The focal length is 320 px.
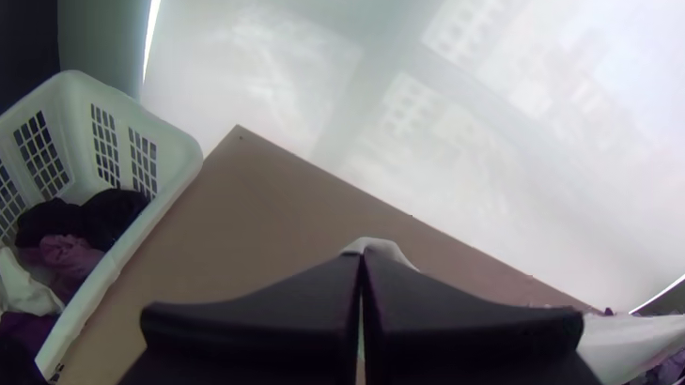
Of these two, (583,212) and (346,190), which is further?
(583,212)

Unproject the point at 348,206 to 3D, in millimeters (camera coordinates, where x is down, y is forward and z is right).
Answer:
(22, 524, 9)

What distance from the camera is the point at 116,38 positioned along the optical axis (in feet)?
2.24

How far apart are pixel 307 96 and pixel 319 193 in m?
0.27

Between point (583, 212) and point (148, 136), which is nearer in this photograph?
point (148, 136)

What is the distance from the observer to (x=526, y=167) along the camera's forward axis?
0.68 meters

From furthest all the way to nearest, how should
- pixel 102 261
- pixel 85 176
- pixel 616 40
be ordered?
pixel 85 176
pixel 616 40
pixel 102 261

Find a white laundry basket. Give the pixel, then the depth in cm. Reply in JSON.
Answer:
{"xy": [133, 238], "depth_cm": 32.2}

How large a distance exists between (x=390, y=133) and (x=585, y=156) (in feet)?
1.60

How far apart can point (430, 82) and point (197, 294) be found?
556 mm

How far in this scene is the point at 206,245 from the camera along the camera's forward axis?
384 millimetres

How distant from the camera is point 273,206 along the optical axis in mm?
467

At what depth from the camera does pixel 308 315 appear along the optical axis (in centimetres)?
5.1

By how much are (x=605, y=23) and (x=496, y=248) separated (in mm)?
653

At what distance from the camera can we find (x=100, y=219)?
19.20 inches

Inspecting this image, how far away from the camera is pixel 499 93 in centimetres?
58.7

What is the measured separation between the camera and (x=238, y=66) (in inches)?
26.07

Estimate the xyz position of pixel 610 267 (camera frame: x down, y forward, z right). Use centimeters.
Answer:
(26.4, 77.7, 87.4)
